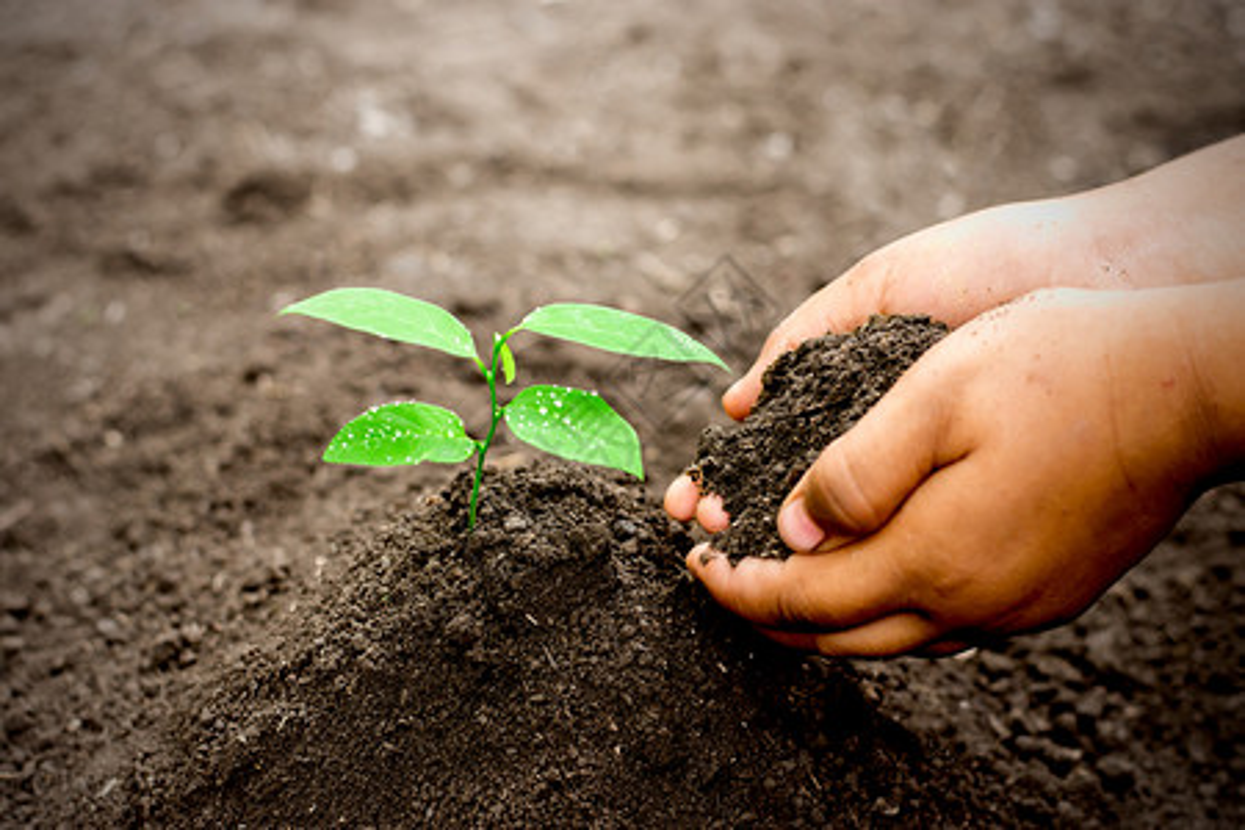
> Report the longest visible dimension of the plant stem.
I'd guess 0.045 meters.
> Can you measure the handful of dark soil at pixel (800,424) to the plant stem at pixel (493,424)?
0.072 meters
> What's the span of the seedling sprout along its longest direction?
Roughly 0.093 meters at its longest.
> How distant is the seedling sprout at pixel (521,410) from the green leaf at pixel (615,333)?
I'd say 0.026 meters.
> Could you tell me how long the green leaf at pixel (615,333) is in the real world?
About 0.041 meters, I think.
